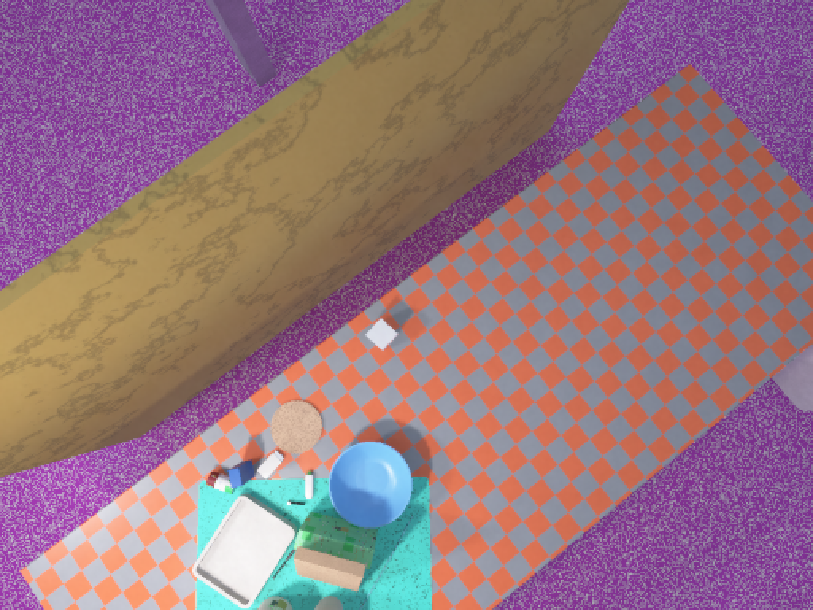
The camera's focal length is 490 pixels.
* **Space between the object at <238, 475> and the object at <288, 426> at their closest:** 53 millimetres
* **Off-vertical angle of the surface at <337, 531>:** 1°
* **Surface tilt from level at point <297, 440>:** 0°
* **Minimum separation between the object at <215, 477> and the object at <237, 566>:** 12 millimetres
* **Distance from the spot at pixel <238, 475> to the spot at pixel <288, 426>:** 120 millimetres
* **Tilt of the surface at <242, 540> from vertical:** 90°
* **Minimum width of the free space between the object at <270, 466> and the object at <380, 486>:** 101 millimetres
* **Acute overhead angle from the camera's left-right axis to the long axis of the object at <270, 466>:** 48°
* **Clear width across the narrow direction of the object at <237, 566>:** 111 millimetres
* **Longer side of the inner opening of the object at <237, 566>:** 147 millimetres
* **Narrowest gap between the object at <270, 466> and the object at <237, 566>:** 41 millimetres
